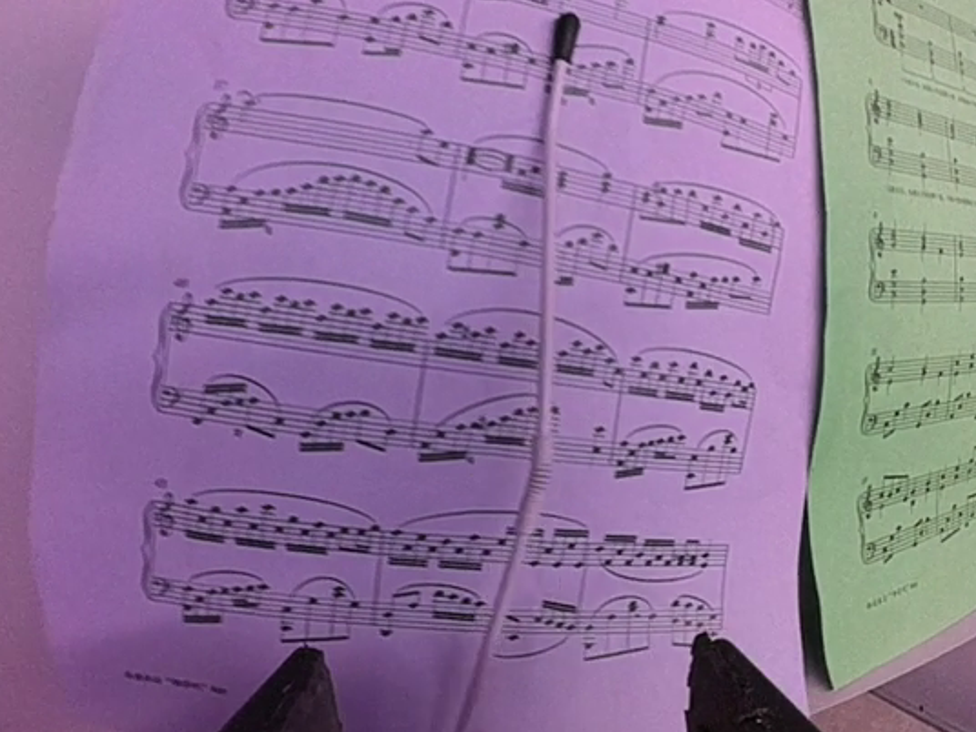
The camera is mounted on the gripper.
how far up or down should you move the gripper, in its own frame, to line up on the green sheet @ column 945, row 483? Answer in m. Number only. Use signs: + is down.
0.039
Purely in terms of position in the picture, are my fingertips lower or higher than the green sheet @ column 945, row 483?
lower
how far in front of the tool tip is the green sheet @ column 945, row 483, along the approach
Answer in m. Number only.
0.091
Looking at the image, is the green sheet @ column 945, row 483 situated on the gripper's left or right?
right
